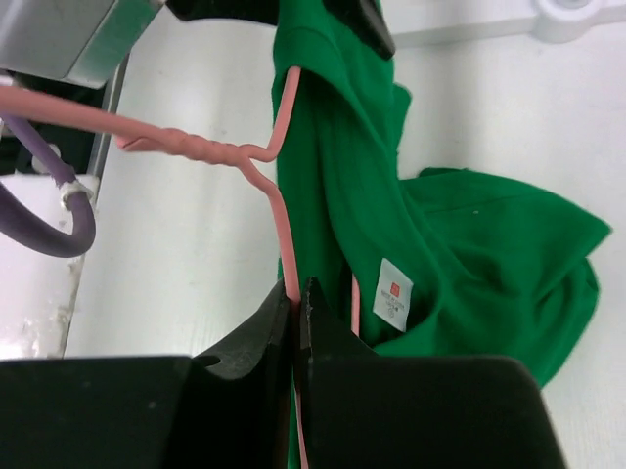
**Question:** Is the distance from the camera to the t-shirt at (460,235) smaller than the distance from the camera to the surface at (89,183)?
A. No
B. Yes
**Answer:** B

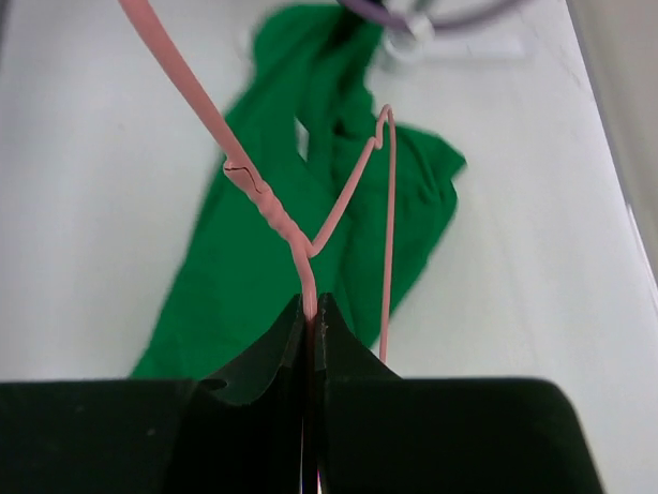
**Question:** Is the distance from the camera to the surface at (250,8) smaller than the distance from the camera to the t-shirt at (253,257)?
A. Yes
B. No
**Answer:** B

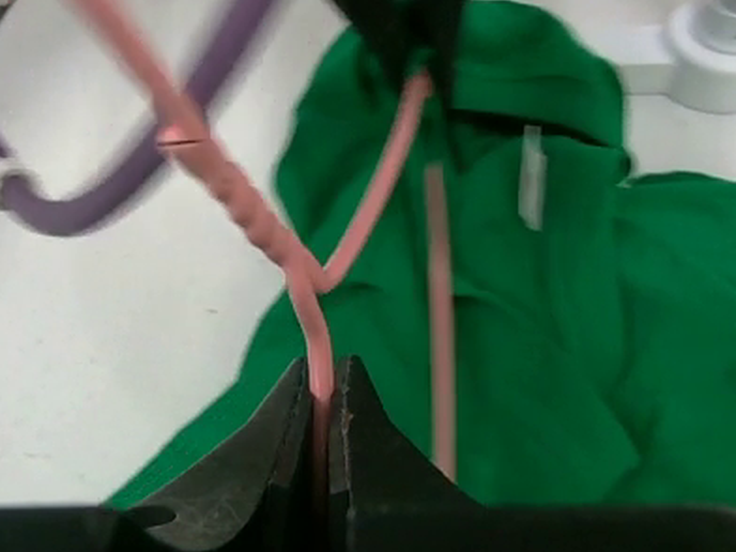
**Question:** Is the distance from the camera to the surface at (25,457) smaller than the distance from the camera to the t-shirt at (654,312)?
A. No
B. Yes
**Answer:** A

